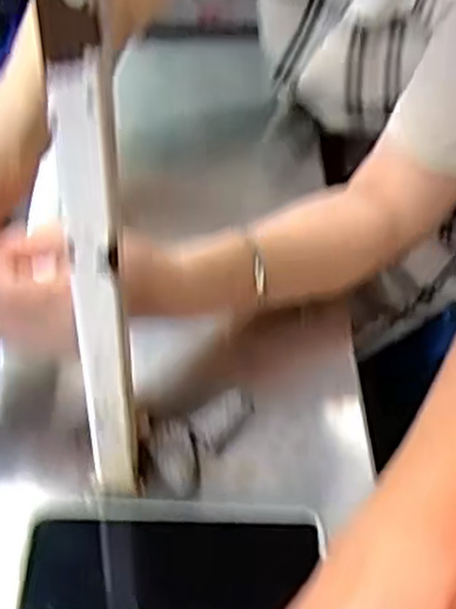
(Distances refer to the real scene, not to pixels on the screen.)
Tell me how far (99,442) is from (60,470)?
0.118m

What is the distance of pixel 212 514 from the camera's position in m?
0.440

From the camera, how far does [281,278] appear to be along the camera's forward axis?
569mm

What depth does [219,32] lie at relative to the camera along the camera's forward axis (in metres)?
0.890

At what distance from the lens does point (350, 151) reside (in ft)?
2.668

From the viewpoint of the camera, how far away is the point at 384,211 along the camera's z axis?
1.907 feet

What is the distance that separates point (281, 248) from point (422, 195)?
0.342 ft

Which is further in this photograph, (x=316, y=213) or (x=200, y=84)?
(x=200, y=84)

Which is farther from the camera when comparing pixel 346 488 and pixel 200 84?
pixel 200 84

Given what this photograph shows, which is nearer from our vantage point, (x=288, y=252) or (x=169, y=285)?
(x=169, y=285)

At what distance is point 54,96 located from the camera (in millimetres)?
306

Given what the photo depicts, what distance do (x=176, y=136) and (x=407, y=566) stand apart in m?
0.612

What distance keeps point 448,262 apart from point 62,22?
2.078ft

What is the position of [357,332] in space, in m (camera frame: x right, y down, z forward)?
(0.139, 0.030, 0.867)

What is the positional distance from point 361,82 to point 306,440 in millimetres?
311

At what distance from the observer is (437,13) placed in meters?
0.569

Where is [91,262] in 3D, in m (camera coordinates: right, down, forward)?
(-0.058, -0.017, 0.354)

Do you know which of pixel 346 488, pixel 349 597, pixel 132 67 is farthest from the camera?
pixel 132 67

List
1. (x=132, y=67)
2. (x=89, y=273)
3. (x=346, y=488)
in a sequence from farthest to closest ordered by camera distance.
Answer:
(x=132, y=67) > (x=346, y=488) > (x=89, y=273)

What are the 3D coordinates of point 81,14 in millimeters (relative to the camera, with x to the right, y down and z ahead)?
(-47, -92, 286)

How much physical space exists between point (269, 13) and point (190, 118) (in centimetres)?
14.2

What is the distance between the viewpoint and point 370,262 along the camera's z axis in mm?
582

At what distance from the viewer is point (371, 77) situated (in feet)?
2.184
